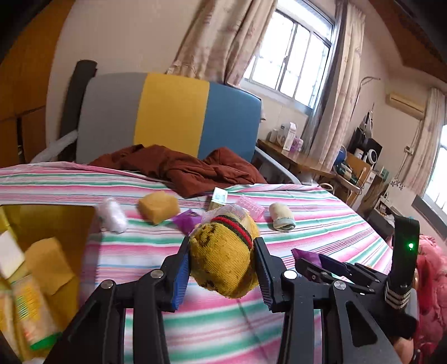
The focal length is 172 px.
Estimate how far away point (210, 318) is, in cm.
17.2
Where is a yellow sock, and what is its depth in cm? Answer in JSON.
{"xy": [223, 258], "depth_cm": 9.4}
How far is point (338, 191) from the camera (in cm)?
183.4
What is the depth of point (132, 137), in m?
0.815
